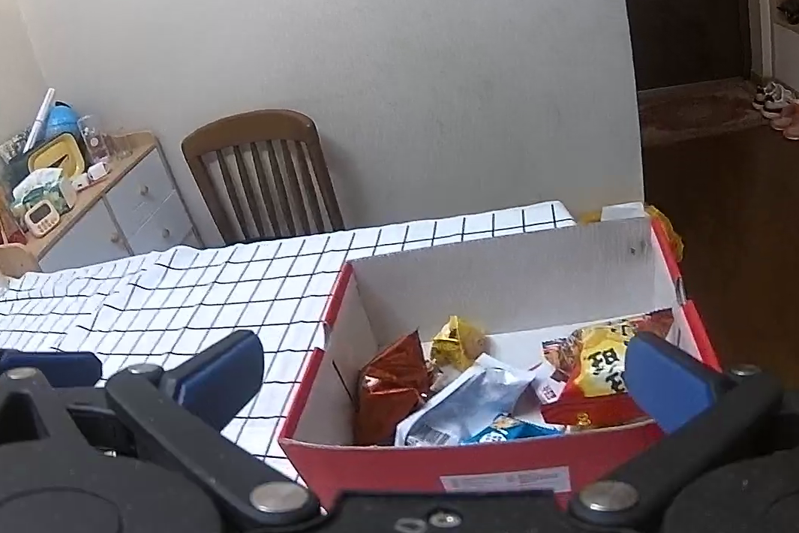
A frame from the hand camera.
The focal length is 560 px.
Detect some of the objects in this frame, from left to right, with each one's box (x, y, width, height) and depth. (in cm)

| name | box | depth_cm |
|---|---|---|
| white drawer cabinet | [35, 142, 166, 130] | 128.7 |
| brown wooden chair | [182, 110, 162, 133] | 143.2 |
| red cardboard box | [280, 218, 439, 289] | 49.4 |
| brown snack bag | [353, 331, 78, 115] | 42.5 |
| blue snack bag | [461, 415, 102, 30] | 36.6 |
| red yellow snack bag | [542, 309, 131, 118] | 34.7 |

